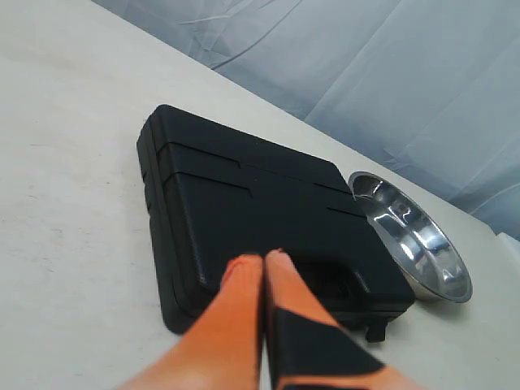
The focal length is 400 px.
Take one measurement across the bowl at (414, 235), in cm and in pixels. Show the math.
Real size ≈ 23.2 cm
Edges: (371, 173), (456, 302)
Size in pixels = √((456 - 371)² + (302 - 173)²) = 154 px
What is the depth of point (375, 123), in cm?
89.4
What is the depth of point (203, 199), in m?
0.327
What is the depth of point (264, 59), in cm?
77.0
